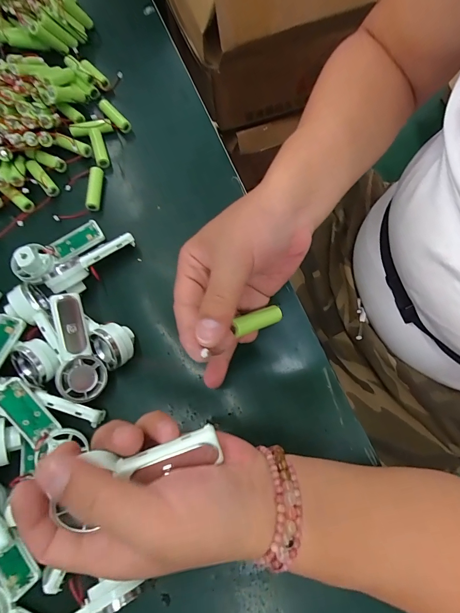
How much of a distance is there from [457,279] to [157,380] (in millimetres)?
278

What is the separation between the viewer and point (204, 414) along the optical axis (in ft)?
1.02

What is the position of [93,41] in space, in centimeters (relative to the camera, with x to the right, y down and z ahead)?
(-19.8, -38.5, 49.9)

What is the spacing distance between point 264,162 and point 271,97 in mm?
124

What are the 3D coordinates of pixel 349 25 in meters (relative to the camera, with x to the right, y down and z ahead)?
(0.167, -0.393, 0.481)

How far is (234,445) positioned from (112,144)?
0.39 metres

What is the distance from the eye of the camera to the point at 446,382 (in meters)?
0.39

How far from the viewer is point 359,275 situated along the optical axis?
432 millimetres

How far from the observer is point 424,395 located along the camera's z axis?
0.39 metres

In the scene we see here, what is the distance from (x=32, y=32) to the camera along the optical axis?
441mm

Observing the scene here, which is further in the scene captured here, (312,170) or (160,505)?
(312,170)

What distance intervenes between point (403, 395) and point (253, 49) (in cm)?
47.0

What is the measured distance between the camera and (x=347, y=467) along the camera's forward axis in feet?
0.80

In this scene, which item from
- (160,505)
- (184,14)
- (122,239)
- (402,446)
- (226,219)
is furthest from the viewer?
(184,14)

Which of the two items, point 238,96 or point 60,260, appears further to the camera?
point 238,96

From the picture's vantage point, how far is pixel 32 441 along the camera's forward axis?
0.28 metres

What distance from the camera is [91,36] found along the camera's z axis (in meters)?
0.50

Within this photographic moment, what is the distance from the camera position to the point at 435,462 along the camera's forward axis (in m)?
0.41

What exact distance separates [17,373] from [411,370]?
1.332ft

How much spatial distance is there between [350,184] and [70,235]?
11.20 inches

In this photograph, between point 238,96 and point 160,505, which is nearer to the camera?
point 160,505

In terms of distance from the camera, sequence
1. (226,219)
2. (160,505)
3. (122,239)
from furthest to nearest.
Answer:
(122,239) → (226,219) → (160,505)

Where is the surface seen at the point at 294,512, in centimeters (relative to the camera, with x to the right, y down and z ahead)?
(3.5, 11.4, 18.9)
